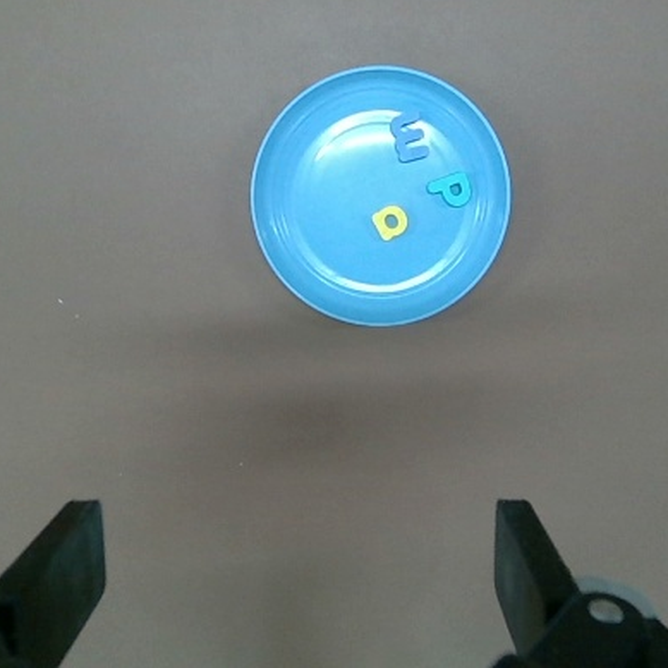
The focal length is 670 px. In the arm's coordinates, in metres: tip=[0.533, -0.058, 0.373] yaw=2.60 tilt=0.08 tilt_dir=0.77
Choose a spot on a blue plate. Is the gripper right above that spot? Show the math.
Blue plate: pixel (382, 174)
Going straight down, the gripper lands at: (340, 262)
Gap right in the image: about 0.033 m
Gap up in the image: about 0.069 m
Image right, in the arm's axes = (cos(yaw), sin(yaw)) = (cos(2.60), sin(2.60)) = (-0.857, 0.516)
Image up, in the arm's axes = (-sin(yaw), cos(yaw)) = (-0.516, -0.857)
Move = gap right * image right + gap up * image up = 0.033 * (-0.857, 0.516) + 0.069 * (-0.516, -0.857) = (-0.064, -0.042) m
New position = tip + move = (0.533, -0.058) + (-0.064, -0.042) = (0.469, -0.100) m
Distance to move = sqrt((-0.064)^2 + (-0.042)^2) = 0.077 m
Lined up (within 0.02 m)? 0.077 >= 0.02, so no
